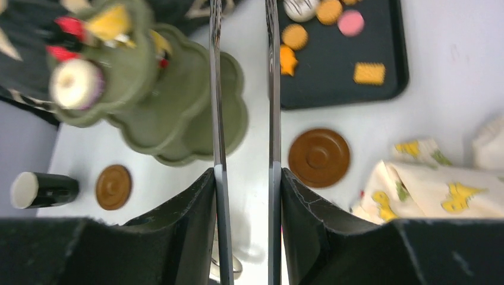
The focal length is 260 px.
**State whether the orange pastry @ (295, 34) appears to the left or right of the gripper in the photo.**
right

**To avoid a collision with the white donut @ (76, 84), should the gripper sidestep left or right?**
right

**in terms of distance from the camera, is the white donut farther or closer than the orange pastry?**
closer

